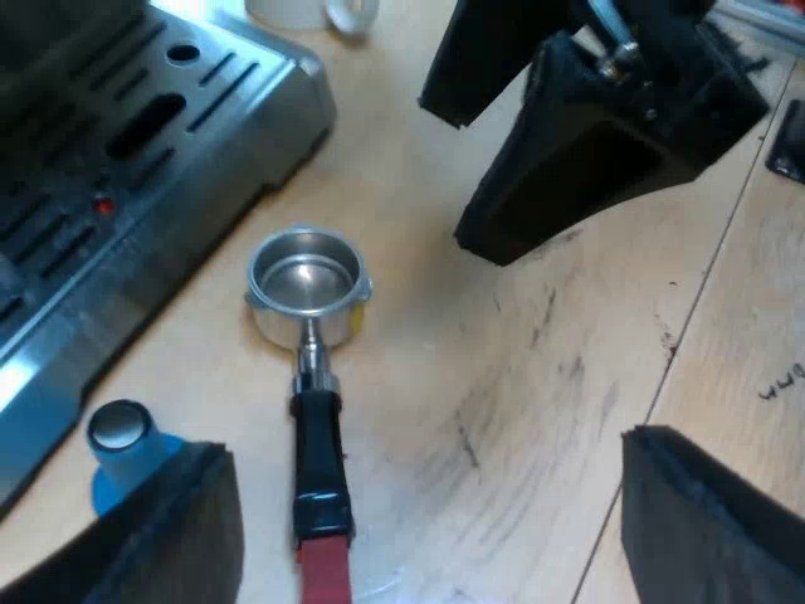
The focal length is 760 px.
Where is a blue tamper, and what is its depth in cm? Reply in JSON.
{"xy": [127, 443], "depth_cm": 29.6}
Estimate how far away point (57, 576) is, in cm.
8.0
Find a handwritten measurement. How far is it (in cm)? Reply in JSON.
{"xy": [781, 383], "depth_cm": 41.4}
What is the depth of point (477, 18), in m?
0.274
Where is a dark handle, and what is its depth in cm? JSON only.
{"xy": [322, 512], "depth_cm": 32.8}
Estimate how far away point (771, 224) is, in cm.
47.8
